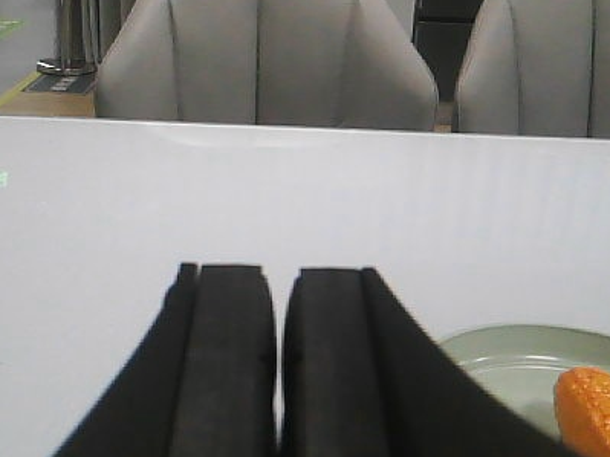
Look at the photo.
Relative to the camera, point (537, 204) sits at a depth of 710 millimetres.
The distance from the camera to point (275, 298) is 521 millimetres.
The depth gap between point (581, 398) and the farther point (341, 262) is 200 millimetres.
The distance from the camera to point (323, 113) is 1127 millimetres.
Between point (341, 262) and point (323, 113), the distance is 582 millimetres.
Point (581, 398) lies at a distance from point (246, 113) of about 834 millimetres.
